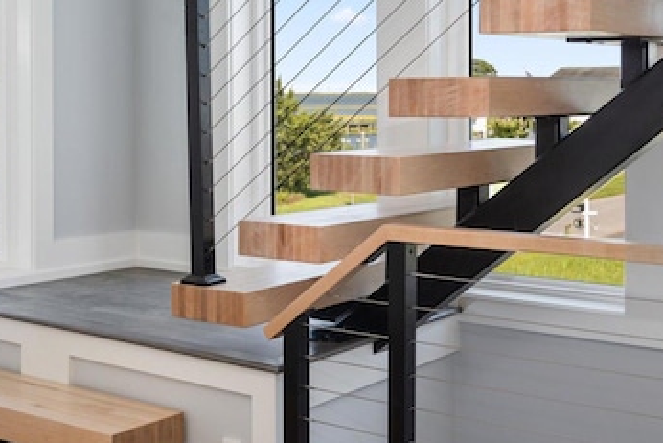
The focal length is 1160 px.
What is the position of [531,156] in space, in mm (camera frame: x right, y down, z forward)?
(546, -178, 3173)

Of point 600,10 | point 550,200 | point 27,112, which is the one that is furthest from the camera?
point 27,112

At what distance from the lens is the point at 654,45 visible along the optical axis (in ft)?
9.38

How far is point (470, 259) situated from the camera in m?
3.02

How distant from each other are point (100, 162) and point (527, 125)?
173 cm

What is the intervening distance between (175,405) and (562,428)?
123 cm

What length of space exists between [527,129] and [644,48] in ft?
3.86

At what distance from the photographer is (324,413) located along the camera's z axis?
10.9ft

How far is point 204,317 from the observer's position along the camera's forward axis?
2954mm

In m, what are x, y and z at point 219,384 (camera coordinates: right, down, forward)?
(-0.30, 0.44, 3.16)

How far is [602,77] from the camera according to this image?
3.06m

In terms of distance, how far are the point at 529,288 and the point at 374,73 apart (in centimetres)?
91

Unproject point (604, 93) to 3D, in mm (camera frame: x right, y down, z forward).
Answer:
(698, -328, 2969)

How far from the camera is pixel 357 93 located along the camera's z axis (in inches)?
162

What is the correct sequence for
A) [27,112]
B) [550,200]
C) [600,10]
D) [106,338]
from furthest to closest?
[27,112], [106,338], [550,200], [600,10]

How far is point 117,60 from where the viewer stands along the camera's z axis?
464cm

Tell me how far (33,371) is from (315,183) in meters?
1.42

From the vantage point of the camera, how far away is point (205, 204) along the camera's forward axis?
10.1ft

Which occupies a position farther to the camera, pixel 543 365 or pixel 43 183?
pixel 43 183

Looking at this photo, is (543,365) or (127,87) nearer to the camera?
(543,365)

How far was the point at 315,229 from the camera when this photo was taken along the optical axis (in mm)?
2791

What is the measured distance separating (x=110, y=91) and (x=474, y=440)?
1.97 m

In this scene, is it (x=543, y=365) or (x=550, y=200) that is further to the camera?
(x=543, y=365)
